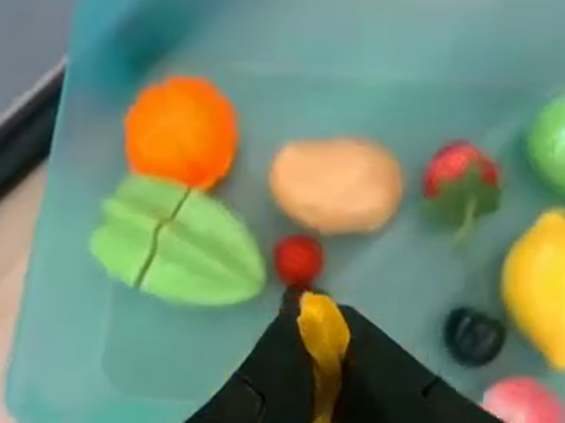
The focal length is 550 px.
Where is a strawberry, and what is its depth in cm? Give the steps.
Location: (462, 182)
Endpoints: (432, 157), (488, 212)
Span in the image = √((488 - 432)² + (212 - 157)²) = 78 px
True span ≈ 3.6 cm
Distance from the camera = focal length × true span / span in the image = 550 × 3.6 / 78 = 25.4 cm
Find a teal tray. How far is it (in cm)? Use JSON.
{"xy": [416, 65], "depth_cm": 26.8}
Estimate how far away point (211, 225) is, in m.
0.231
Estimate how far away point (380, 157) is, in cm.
23.3
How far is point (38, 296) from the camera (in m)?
0.212
